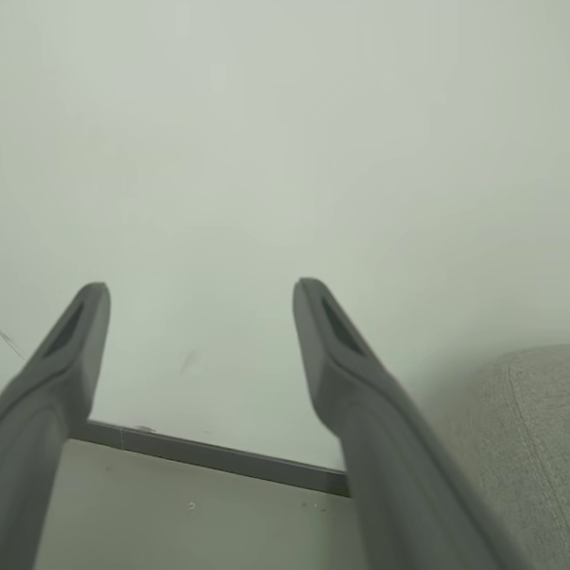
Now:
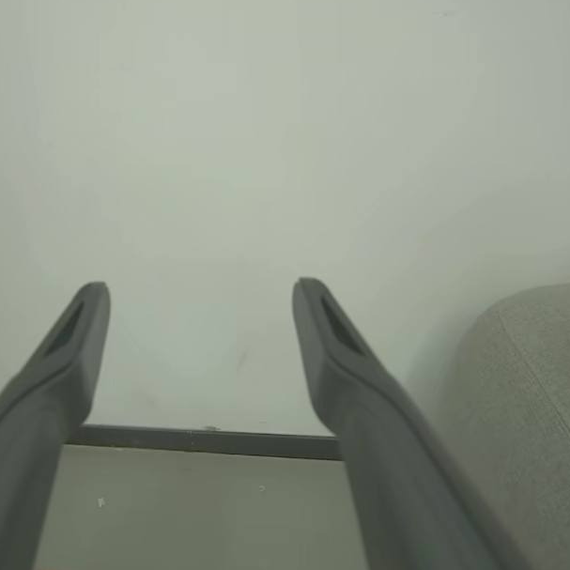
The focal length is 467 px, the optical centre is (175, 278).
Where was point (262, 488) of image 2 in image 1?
[193, 505]
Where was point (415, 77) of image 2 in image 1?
[466, 42]
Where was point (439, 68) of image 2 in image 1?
[501, 34]
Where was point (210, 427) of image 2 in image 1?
[146, 428]
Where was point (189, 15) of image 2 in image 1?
out of view
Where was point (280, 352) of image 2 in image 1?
[235, 361]
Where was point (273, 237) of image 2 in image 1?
[245, 227]
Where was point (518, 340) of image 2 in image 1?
[536, 424]
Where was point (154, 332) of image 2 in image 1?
hidden
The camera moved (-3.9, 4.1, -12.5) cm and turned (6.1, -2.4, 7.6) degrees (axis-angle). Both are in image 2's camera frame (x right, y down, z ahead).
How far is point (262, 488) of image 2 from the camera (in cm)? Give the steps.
In image 1: (193, 505)
Lens distortion: small
With the camera's turn undone = (193, 505) rotated by (-6.1, 2.4, -7.6) degrees = (250, 565)
Parallax in y = 565 - 488 = 77 px
Pixels from centre = 565 - 278 = 287 px
Depth = (focal length · move down - pixels from centre · move ahead) / parallax = (467 · 4.1 - 287 · (-12.5)) / 77 = (1914.7 - (-3587.5)) / 77 = 5502.2 / 77 = 71.5 cm
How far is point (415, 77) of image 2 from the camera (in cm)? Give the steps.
In image 1: (466, 42)
Lens distortion: too large to triangulate
Estimated depth ≈ 47.0 cm
